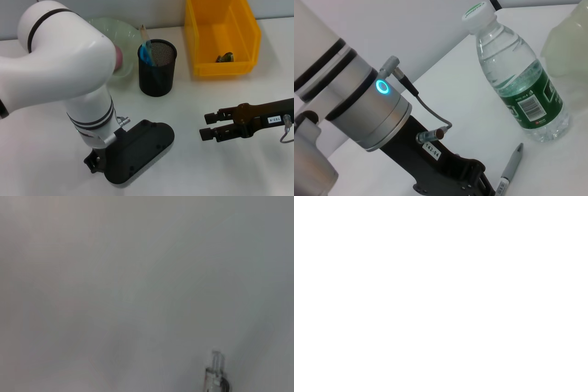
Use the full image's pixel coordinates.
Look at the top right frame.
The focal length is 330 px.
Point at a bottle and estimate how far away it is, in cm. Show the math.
Location: (518, 78)
Endpoints: (471, 7), (558, 137)
Size in the image = √((558 − 471)² + (137 − 7)²) = 156 px
Real size ≈ 18.0 cm
Depth = focal length × real size ÷ size in the image = 330 × 18.0 ÷ 156 = 38.1 cm
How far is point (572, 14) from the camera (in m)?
0.499
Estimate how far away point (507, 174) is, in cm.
38.5
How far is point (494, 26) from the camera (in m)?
0.338
